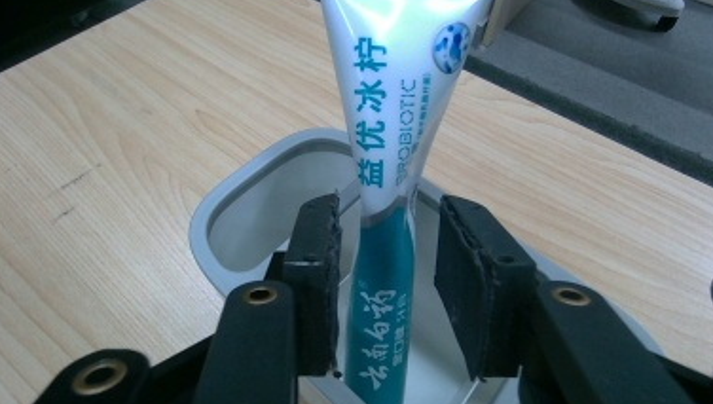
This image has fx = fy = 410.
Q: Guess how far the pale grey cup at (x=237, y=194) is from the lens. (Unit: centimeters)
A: 15 centimeters
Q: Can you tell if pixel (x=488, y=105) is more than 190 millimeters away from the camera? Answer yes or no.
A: yes
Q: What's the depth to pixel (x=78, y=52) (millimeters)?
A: 360 millimeters
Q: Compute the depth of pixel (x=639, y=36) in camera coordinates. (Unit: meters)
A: 1.45 meters
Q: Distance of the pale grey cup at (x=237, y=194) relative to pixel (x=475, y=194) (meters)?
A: 0.19 meters
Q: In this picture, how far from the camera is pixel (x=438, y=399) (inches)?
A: 8 inches
